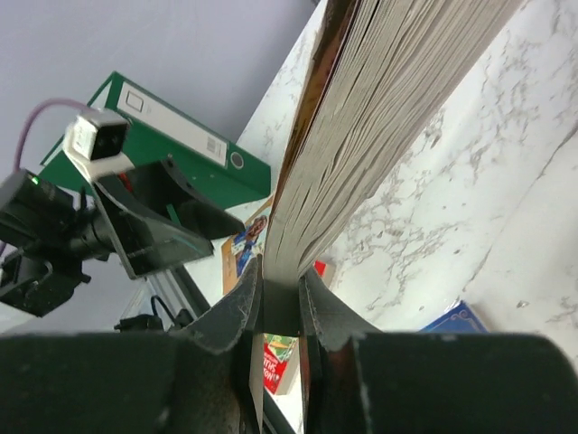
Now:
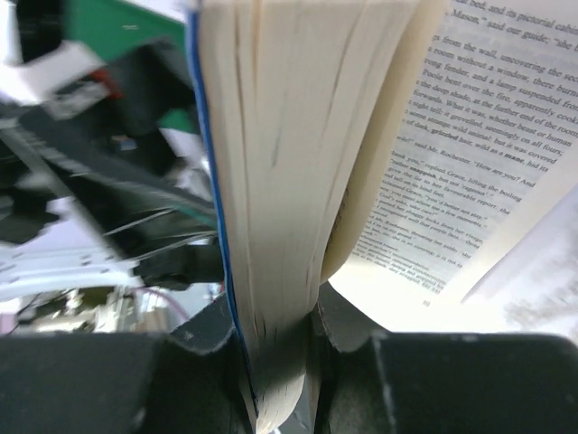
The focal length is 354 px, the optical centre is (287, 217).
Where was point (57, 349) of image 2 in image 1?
on the gripper
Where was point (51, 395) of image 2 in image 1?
on the gripper
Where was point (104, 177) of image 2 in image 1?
moved
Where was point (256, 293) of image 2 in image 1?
on the gripper
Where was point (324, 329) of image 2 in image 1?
on the gripper
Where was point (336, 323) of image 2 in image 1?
on the gripper
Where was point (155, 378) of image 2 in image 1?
on the gripper
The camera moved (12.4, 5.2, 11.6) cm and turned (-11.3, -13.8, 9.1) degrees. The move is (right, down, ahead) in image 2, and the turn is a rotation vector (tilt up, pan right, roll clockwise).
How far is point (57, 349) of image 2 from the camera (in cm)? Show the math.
In image 1: it moves with the camera, so can't triangulate
Depth ≈ 3.4 cm
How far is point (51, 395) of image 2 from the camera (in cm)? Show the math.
In image 1: it moves with the camera, so can't triangulate
Depth ≈ 3.1 cm
